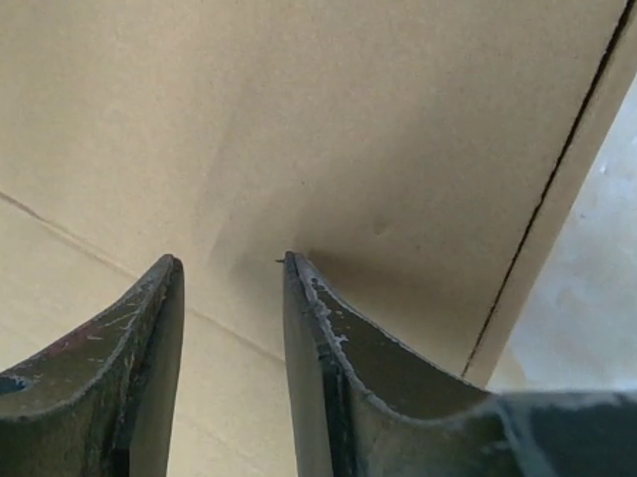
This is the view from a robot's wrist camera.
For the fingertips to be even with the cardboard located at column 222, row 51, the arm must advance 4.1 centimetres.
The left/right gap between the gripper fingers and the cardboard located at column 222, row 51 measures 0.3 centimetres left.
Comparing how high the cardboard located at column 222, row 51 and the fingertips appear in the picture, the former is higher.
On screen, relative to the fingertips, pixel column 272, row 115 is higher.
